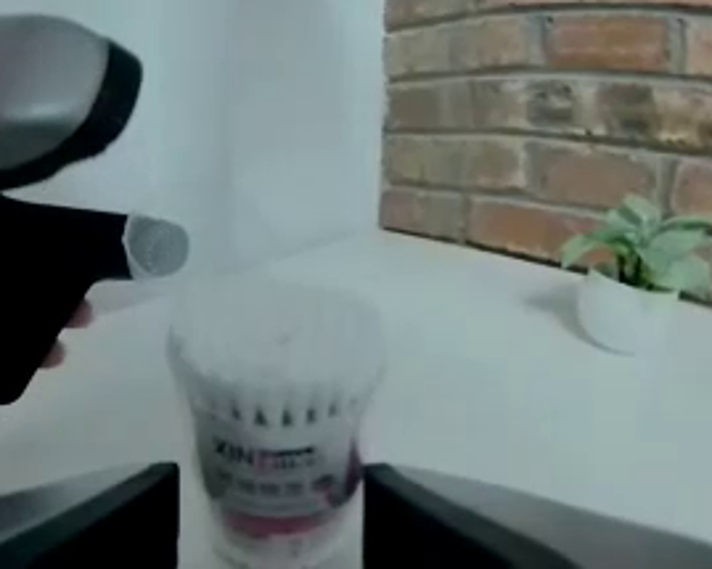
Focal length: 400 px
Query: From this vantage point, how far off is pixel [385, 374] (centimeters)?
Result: approx. 20.5 centimeters
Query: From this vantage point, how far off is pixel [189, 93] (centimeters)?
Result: approx. 27.9 centimeters
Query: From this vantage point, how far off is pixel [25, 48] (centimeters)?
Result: approx. 3.8 centimeters
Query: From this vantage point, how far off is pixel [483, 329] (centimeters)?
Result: approx. 26.1 centimeters
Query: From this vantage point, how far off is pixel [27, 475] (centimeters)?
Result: approx. 11.7 centimeters
